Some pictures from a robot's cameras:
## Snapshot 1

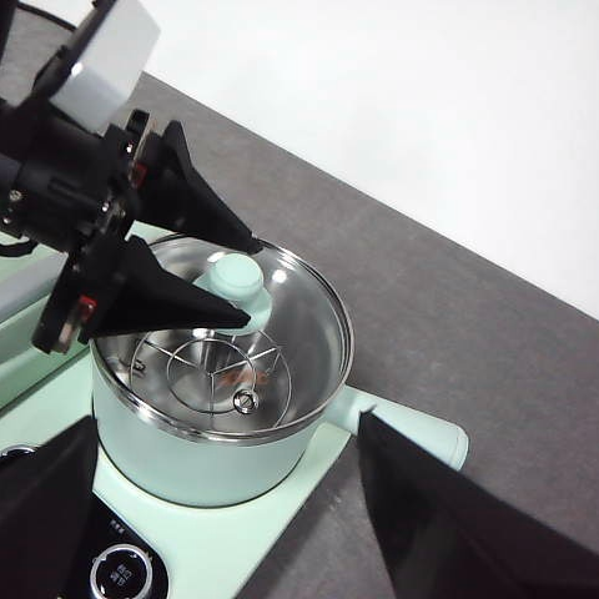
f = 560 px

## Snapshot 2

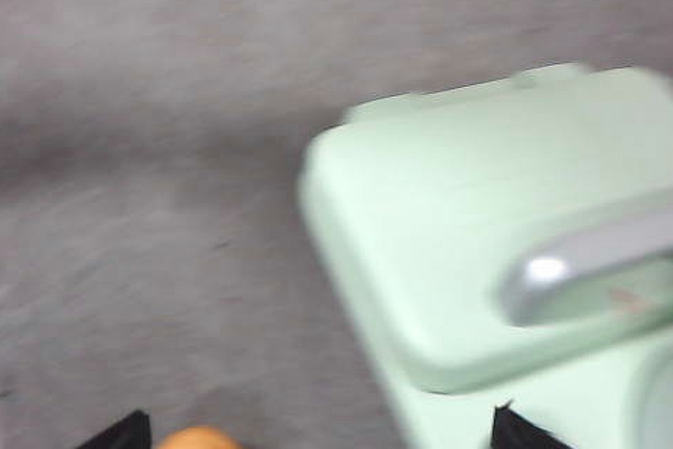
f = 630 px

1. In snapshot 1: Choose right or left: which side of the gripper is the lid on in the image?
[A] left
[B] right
[A] left
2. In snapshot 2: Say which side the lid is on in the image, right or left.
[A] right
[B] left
[A] right
